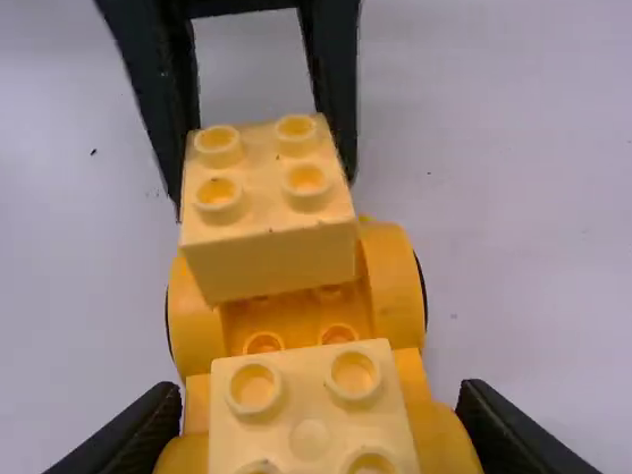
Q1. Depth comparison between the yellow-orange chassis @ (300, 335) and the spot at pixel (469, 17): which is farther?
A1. The farther one is the spot at pixel (469, 17).

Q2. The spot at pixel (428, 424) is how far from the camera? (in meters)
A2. Roughly 0.077 m.

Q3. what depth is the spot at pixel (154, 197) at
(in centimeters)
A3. The depth is 15.8 cm.

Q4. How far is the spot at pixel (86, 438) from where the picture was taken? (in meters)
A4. Estimated at 0.106 m.

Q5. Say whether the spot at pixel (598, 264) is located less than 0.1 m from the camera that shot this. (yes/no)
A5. No.

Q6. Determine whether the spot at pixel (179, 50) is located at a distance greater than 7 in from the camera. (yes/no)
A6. No.

